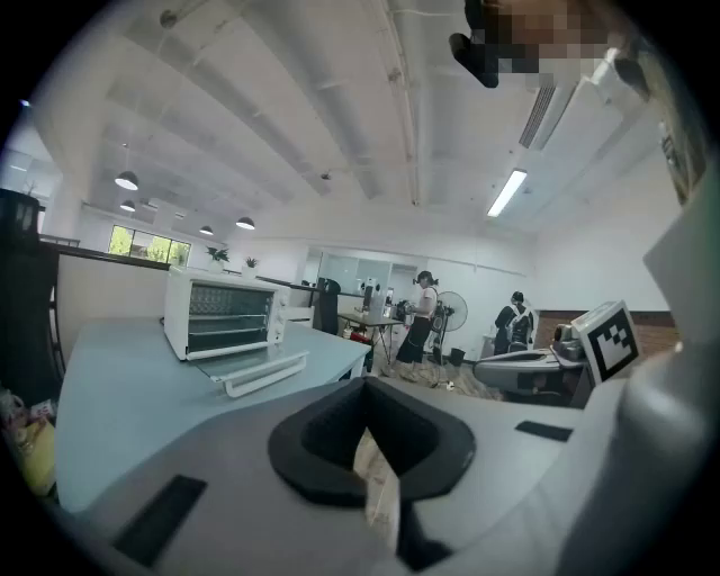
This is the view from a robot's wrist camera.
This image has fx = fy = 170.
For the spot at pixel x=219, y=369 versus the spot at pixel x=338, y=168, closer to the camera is the spot at pixel x=219, y=369.
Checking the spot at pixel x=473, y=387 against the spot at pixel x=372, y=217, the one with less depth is the spot at pixel x=473, y=387.
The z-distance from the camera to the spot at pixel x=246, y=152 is 253 centimeters.
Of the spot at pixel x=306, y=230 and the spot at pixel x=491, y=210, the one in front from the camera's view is the spot at pixel x=491, y=210.
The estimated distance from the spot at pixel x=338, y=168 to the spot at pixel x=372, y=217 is 141 centimeters.
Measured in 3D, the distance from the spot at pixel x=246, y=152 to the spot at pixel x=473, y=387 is 598 centimeters.
